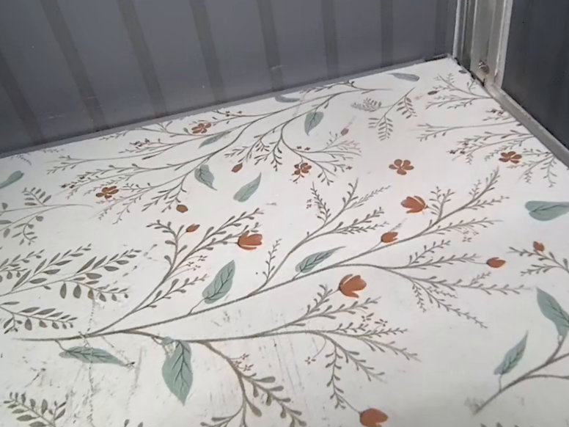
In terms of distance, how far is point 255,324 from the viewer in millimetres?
259

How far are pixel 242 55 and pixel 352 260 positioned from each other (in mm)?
257

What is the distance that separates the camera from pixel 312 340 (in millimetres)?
245

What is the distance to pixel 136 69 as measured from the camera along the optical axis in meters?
0.459

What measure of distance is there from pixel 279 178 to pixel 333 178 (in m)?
0.039

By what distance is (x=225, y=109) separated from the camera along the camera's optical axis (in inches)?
17.28

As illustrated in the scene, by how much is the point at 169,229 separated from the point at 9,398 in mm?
124

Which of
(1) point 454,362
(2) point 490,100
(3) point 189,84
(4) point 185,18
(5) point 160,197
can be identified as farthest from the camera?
(3) point 189,84

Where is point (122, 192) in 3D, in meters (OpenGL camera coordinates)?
(-0.115, 0.013, -0.369)

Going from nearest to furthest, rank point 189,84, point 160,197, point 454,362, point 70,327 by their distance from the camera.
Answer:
1. point 454,362
2. point 70,327
3. point 160,197
4. point 189,84

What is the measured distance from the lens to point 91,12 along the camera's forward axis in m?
0.427

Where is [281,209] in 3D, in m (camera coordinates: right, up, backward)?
(-0.001, 0.002, -0.327)

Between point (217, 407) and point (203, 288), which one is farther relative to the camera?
point (203, 288)

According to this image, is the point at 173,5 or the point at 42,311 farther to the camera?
the point at 173,5

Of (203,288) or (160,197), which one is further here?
(160,197)

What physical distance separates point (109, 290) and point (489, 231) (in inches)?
8.85

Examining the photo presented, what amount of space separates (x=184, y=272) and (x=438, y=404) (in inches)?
6.35

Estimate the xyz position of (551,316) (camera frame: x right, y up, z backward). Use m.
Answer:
(0.132, -0.048, -0.231)

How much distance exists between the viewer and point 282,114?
418mm

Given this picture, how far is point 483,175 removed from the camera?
0.318 meters

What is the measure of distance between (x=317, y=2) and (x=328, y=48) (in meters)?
0.042

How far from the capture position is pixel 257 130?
1.330 feet

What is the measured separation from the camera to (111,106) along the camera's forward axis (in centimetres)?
47.6
